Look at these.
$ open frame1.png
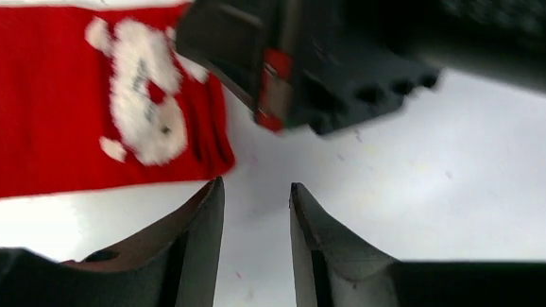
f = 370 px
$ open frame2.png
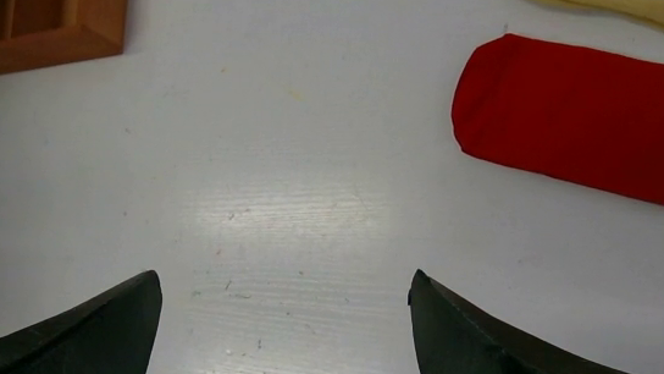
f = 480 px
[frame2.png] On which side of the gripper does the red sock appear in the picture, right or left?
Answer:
Right.
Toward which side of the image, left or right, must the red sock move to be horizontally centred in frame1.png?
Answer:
Right.
